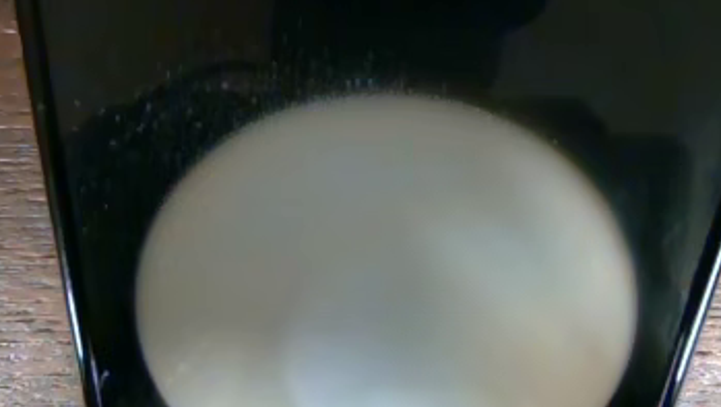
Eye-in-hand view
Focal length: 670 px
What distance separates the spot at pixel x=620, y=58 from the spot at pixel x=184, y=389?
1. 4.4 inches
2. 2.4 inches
2
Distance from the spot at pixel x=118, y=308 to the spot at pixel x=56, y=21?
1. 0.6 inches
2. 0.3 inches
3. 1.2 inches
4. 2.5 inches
3
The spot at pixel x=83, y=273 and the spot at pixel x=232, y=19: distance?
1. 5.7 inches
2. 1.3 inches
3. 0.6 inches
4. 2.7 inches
2
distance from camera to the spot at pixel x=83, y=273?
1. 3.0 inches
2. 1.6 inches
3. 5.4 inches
1
